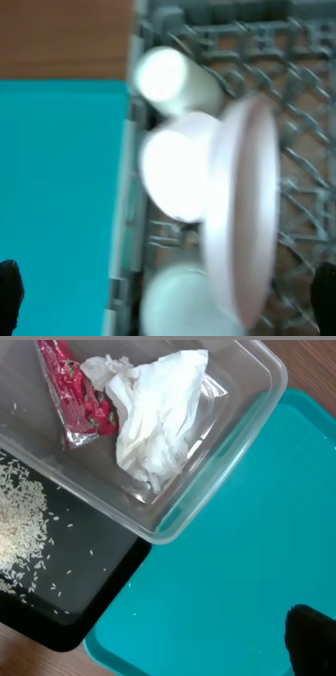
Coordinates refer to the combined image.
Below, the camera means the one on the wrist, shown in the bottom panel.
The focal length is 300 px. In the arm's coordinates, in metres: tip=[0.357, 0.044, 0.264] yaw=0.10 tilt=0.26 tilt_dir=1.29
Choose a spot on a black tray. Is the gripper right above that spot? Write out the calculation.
Black tray: at (95, 583)
Spot straight below the gripper: (119, 489)
Error right in the image ≈ -0.032 m
Error up in the image ≈ -0.120 m
Image right, in the arm's axes = (cos(yaw), sin(yaw)) = (cos(0.10), sin(0.10)) = (0.995, 0.100)
Image up, in the arm's axes = (-sin(yaw), cos(yaw)) = (-0.100, 0.995)
Move = error right * image right + error up * image up = -0.032 * (0.995, 0.100) + (-0.120) * (-0.100, 0.995) = (-0.020, -0.123) m
New position = tip + move = (0.357, 0.044) + (-0.020, -0.123) = (0.337, -0.079) m
Length of the move = sqrt((-0.020)^2 + (-0.123)^2) = 0.125 m
Lined up (within 0.02 m)? 0.125 >= 0.02, so no
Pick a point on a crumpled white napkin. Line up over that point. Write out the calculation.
Crumpled white napkin: at (156, 419)
Spot straight below the gripper: (119, 489)
Error right in the image ≈ 0.036 m
Error up in the image ≈ 0.077 m
Image right, in the arm's axes = (cos(yaw), sin(yaw)) = (cos(0.10), sin(0.10)) = (0.995, 0.100)
Image up, in the arm's axes = (-sin(yaw), cos(yaw)) = (-0.100, 0.995)
Move = error right * image right + error up * image up = 0.036 * (0.995, 0.100) + 0.077 * (-0.100, 0.995) = (0.028, 0.080) m
New position = tip + move = (0.357, 0.044) + (0.028, 0.080) = (0.385, 0.124) m
Length of the move = sqrt(0.028^2 + 0.080^2) = 0.085 m
Lined up before moving (within 0.02 m)? 0.085 >= 0.02, so no
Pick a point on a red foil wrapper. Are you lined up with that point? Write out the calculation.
Red foil wrapper: at (78, 391)
Spot straight below the gripper: (119, 489)
Error right in the image ≈ -0.041 m
Error up in the image ≈ 0.104 m
Image right, in the arm's axes = (cos(yaw), sin(yaw)) = (cos(0.10), sin(0.10)) = (0.995, 0.100)
Image up, in the arm's axes = (-sin(yaw), cos(yaw)) = (-0.100, 0.995)
Move = error right * image right + error up * image up = -0.041 * (0.995, 0.100) + 0.104 * (-0.100, 0.995) = (-0.051, 0.099) m
New position = tip + move = (0.357, 0.044) + (-0.051, 0.099) = (0.306, 0.143) m
Length of the move = sqrt((-0.051)^2 + 0.099^2) = 0.111 m
Lined up (within 0.02 m)? 0.111 >= 0.02, so no
